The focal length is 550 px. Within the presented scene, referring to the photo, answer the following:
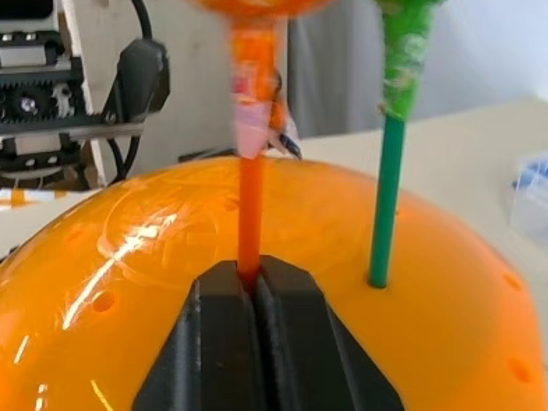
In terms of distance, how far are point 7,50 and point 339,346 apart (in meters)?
0.209

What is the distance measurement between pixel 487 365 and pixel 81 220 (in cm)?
10.6

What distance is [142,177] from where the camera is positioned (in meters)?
0.168

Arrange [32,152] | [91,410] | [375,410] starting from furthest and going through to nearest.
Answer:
[32,152]
[91,410]
[375,410]

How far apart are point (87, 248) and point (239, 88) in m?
0.071

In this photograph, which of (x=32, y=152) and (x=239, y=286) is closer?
(x=239, y=286)

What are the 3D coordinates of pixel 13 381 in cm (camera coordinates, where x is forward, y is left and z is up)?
(10.4, 5.3, -3.5)

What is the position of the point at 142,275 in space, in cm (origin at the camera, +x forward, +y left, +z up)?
(12.2, 3.0, -1.6)

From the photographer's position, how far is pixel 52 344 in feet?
0.351

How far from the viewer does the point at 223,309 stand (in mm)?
74

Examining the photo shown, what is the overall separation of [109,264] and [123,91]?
114mm

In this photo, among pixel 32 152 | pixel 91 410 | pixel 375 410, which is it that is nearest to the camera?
pixel 375 410

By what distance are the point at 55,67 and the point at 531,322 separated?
0.201m

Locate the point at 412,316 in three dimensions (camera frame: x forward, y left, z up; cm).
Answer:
(12.2, -3.0, -2.4)

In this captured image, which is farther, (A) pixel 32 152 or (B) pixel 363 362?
(A) pixel 32 152

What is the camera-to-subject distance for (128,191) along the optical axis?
158 millimetres

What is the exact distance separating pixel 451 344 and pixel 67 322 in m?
0.082

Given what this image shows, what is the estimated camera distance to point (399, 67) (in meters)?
0.094

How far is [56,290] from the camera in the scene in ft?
0.395

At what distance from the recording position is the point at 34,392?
0.328ft

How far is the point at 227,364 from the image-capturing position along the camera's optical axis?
0.065m

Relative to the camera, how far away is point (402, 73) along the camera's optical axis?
94mm

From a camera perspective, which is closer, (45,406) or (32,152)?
(45,406)
